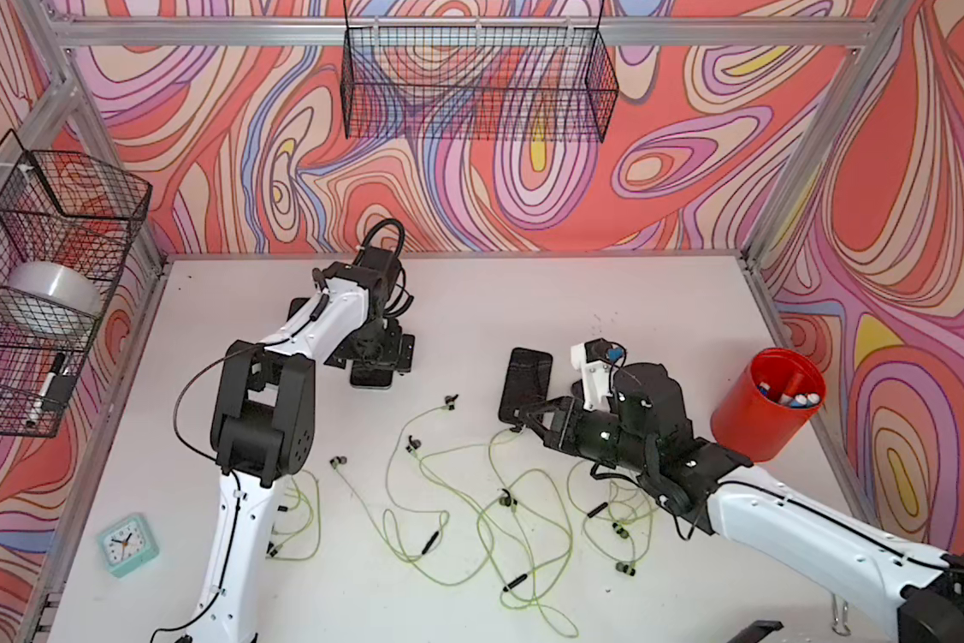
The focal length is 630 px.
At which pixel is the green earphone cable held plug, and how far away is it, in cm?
(629, 569), 84.8 cm
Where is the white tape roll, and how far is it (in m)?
(65, 300), 0.739 m
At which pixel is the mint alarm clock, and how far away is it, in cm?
(127, 545), 85.6 cm
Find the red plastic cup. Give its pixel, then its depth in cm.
(770, 403), 84.6 cm
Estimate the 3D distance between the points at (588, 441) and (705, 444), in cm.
12.7
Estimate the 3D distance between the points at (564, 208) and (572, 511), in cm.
56.6
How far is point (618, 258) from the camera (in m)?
1.25
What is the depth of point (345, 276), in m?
0.81
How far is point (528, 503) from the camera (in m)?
0.91
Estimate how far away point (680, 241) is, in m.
1.26
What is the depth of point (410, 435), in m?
0.98
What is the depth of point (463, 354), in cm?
107.2
